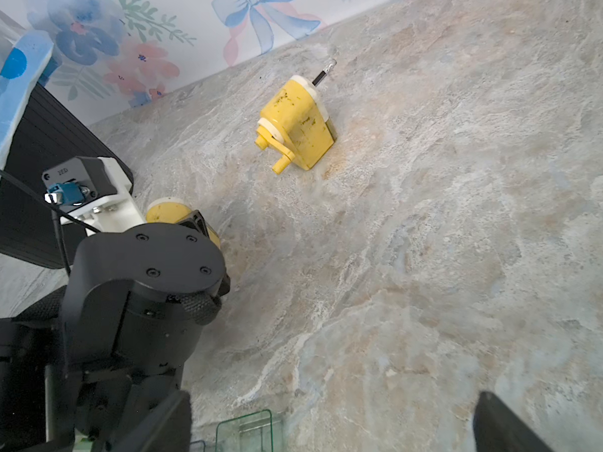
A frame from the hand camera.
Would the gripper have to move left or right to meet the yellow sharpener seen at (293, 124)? Left
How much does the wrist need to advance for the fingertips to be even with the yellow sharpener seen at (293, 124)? About 0.310 meters
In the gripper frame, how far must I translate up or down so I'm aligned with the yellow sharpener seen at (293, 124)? Up by 0.006 meters
